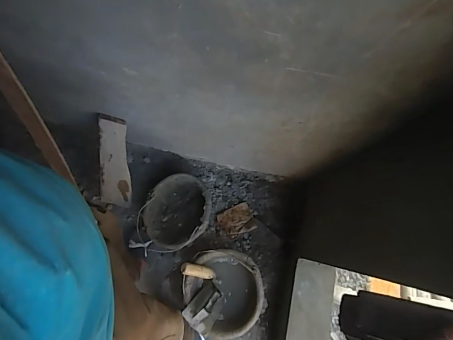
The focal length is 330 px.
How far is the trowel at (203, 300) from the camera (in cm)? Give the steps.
Edges: (202, 265), (202, 335)
Physical size ≈ 22.4 cm
Size in the image = 335 − 265 = 70 px
Depth = focal length × physical size ÷ size in the image = 330 × 22.4 ÷ 70 = 105.6 cm
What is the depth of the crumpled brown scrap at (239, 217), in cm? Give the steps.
Edges: (218, 228), (252, 212)
Physical size ≈ 14.2 cm
Size in the image = √((252 − 218)² + (228 − 212)²) = 38 px
Depth = focal length × physical size ÷ size in the image = 330 × 14.2 ÷ 38 = 123.3 cm
